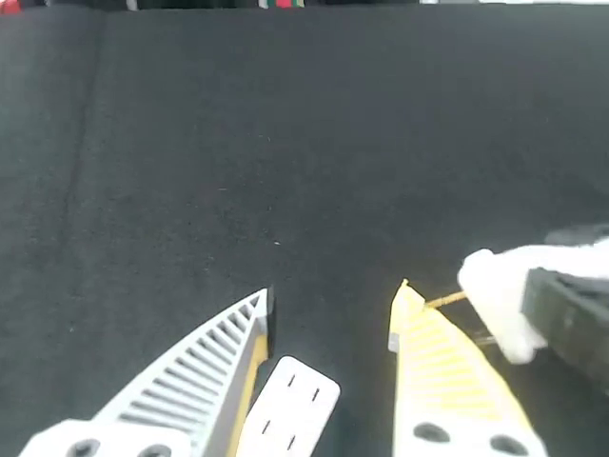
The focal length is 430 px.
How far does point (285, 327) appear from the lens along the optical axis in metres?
0.229

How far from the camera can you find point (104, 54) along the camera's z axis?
356mm

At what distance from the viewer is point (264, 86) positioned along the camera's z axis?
0.347 metres

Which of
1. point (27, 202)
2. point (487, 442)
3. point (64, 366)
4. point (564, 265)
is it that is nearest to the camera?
point (487, 442)

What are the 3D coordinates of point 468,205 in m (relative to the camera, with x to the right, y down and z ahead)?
(0.116, -0.012, 0.289)

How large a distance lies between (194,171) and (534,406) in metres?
0.235

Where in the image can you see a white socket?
[290, 412]

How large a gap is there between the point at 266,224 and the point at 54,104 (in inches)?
7.42

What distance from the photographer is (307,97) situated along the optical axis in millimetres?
343

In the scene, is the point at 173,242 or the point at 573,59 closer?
the point at 173,242

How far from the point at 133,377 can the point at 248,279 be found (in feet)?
0.248

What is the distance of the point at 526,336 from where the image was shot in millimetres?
103

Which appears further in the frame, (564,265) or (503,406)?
(564,265)

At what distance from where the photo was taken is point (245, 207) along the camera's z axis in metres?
0.275

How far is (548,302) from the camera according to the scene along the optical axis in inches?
3.78

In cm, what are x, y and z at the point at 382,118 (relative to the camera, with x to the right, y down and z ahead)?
(6.8, -8.0, 33.4)

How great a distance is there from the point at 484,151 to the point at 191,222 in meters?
0.216

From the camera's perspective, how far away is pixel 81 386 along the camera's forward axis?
0.674ft
